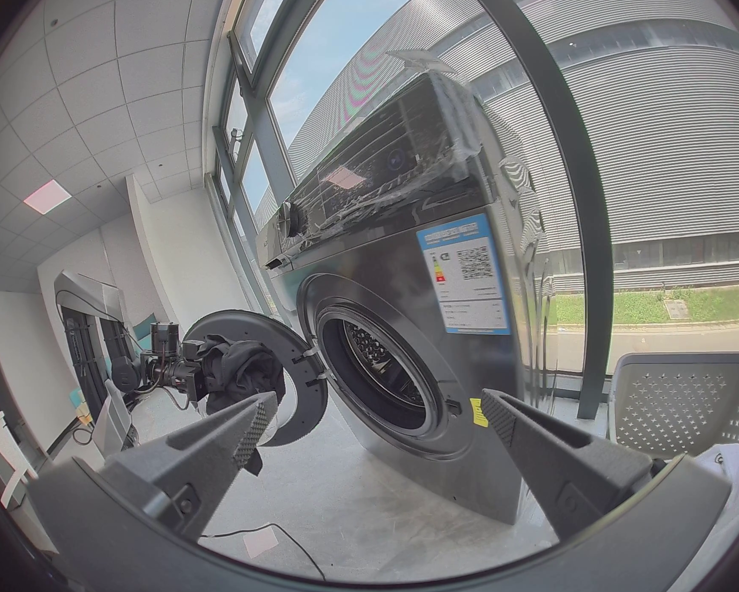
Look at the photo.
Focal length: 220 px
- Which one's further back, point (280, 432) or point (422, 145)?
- Point (280, 432).
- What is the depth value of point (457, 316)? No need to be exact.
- 0.21 m.
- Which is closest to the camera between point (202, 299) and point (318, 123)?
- Point (318, 123).
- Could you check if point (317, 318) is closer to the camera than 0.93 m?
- Yes.
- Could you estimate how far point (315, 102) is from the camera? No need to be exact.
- 0.97 m.
